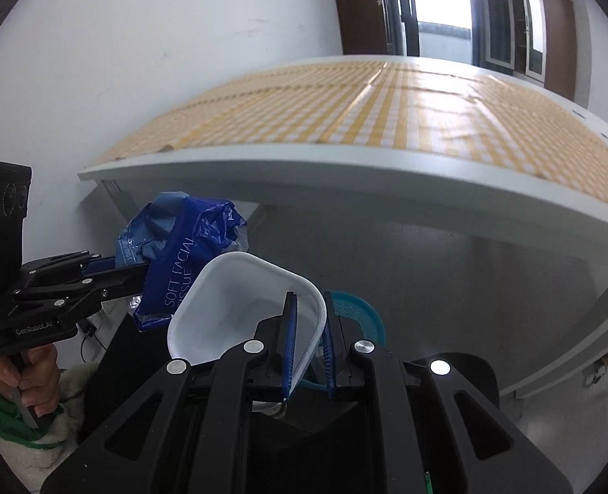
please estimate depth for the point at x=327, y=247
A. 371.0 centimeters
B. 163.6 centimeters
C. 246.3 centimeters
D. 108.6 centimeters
D.

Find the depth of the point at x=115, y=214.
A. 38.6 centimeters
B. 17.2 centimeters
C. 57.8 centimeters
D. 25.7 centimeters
C.

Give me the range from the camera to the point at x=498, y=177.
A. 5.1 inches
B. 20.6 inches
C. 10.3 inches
A.

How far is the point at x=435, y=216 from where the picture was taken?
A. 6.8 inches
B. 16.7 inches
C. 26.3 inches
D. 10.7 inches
A.

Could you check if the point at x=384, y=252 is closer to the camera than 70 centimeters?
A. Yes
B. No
B.

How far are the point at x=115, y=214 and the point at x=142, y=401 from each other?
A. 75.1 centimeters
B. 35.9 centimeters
A.

